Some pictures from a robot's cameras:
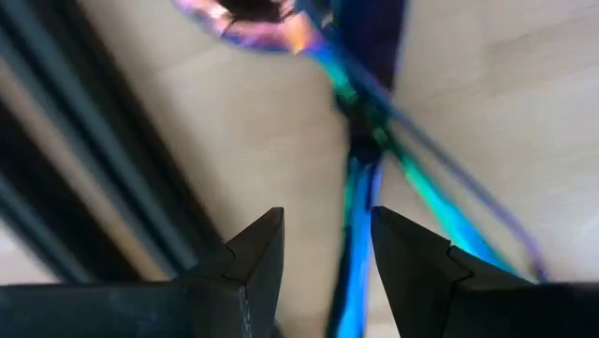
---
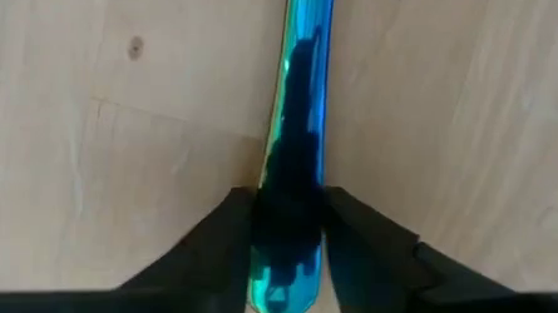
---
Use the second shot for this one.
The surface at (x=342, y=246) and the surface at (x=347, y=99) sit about 4 cm from each other.
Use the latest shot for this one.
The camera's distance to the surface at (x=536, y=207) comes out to 11 cm.
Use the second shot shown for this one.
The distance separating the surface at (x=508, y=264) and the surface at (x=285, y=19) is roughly 9 cm.
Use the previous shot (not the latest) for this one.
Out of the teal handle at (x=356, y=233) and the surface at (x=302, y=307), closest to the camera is the teal handle at (x=356, y=233).
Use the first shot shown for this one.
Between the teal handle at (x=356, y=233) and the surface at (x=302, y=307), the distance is 5 cm.
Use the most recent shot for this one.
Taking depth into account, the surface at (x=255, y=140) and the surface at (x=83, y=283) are 6 cm apart.
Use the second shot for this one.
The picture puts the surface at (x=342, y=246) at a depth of 9 cm.
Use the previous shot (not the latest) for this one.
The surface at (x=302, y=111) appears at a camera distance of 11 cm.
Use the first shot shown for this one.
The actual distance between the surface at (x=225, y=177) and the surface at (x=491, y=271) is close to 10 cm.
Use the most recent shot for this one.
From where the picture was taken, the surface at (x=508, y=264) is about 11 cm away.
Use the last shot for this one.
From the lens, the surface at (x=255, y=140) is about 10 cm away.
